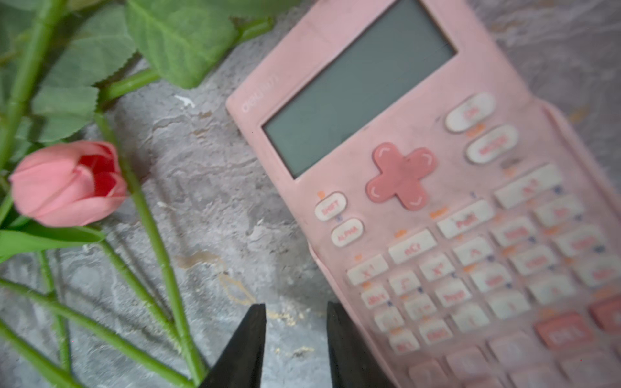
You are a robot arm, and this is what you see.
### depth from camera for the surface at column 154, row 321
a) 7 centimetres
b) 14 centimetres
b

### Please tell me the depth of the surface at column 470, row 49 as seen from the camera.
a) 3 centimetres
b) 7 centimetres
b

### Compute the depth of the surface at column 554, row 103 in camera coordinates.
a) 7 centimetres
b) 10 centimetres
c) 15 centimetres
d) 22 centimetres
a

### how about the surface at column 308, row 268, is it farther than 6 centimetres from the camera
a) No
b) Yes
b

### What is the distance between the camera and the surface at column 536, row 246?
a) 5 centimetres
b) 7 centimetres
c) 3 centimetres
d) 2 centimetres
b

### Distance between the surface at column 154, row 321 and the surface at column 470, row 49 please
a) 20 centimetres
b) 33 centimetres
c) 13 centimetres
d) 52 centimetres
a

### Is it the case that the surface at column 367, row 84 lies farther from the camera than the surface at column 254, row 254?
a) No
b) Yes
a

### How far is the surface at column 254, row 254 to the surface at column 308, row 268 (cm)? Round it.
3 centimetres

